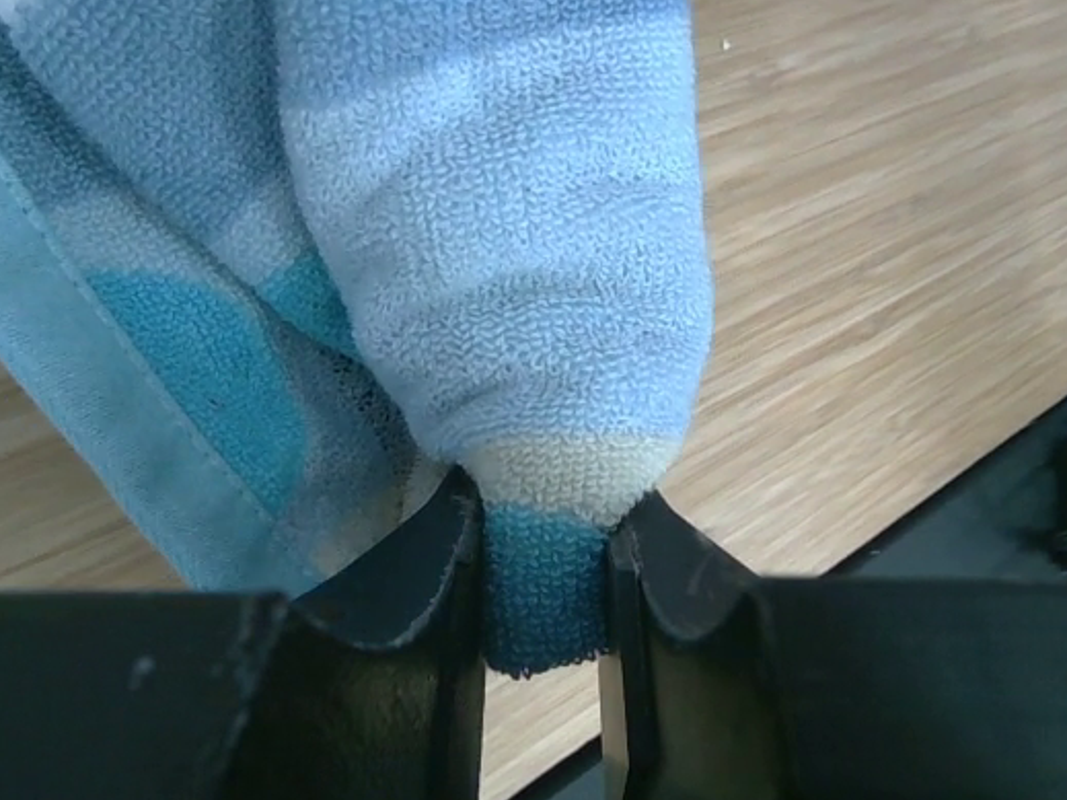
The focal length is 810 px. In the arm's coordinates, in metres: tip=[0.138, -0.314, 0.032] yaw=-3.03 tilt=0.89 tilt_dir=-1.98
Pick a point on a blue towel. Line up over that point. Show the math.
Blue towel: pixel (305, 165)
Going straight down, the gripper lands at: (495, 442)
Error right in the image ~ -0.045 m
Error up in the image ~ 0.050 m
Image right, in the arm's axes = (cos(yaw), sin(yaw)) = (cos(-3.03), sin(-3.03)) = (-0.994, -0.111)
Image up, in the arm's axes = (-sin(yaw), cos(yaw)) = (0.111, -0.994)
Move = error right * image right + error up * image up = -0.045 * (-0.994, -0.111) + 0.050 * (0.111, -0.994) = (0.050, -0.045) m
New position = tip + move = (0.138, -0.314) + (0.050, -0.045) = (0.188, -0.359) m
Length of the move = sqrt(0.050**2 + (-0.045)**2) = 0.067 m
Lined up already (within 0.02 m)? 0.067 >= 0.02, so no
